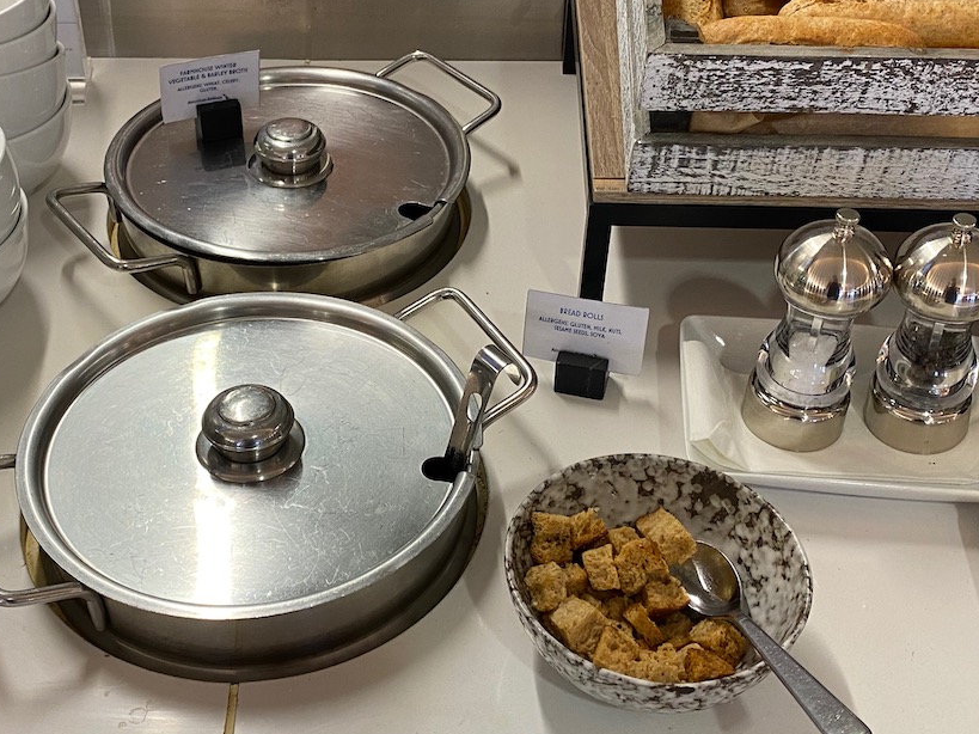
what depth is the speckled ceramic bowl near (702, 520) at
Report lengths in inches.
36.1 inches.
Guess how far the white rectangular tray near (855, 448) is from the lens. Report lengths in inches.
38.2 inches.
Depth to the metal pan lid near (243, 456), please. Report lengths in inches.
36.3 inches.
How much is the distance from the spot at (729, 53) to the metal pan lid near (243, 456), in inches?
12.6 inches.
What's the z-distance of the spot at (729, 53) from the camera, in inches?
35.9 inches.
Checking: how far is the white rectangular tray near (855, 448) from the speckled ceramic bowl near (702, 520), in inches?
4.4 inches.
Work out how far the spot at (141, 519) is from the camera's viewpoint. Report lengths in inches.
35.9 inches.
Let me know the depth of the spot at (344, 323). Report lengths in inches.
40.5 inches.
